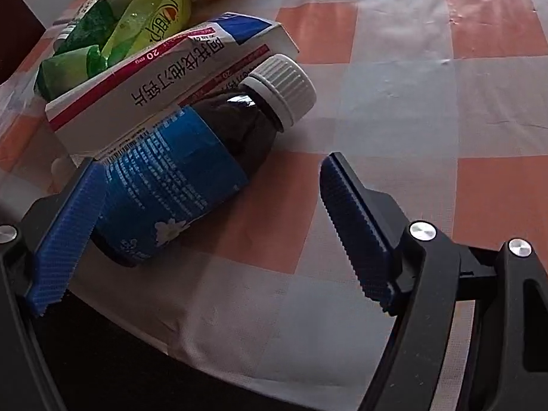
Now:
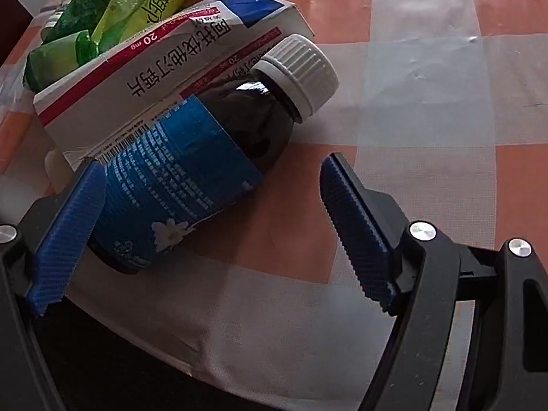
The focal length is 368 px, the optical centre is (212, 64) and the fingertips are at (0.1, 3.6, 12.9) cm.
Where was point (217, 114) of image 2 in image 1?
[210, 123]
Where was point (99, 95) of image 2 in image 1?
[105, 104]
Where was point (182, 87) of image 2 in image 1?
[181, 98]
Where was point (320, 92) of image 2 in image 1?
[299, 105]
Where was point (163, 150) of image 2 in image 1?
[165, 158]
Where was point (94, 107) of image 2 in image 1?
[100, 114]
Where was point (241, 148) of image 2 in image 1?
[232, 155]
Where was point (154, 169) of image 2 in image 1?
[157, 176]
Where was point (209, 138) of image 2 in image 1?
[205, 146]
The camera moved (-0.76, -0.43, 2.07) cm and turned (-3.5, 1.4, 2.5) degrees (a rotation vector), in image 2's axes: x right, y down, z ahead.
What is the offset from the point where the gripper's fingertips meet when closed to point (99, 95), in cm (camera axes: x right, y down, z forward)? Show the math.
In image 1: (105, 104)
Lens distortion: small
With the camera's turn undone = (105, 104) rotated by (3.5, -1.4, -2.5) degrees = (97, 86)
Shift in y = 86 - 95 = -9 px, too small to triangulate
Depth ≈ 15.9 cm
Right of the camera ≈ -5.1 cm
Down from the camera ≈ 1.4 cm
From the fingertips = (right, down, depth) - fingertips = (-5.1, 1.4, 15.9) - (0.1, 3.6, 12.9) = (-5.2, -2.2, 3.0) cm
Would the fingertips close on that exact spot? no
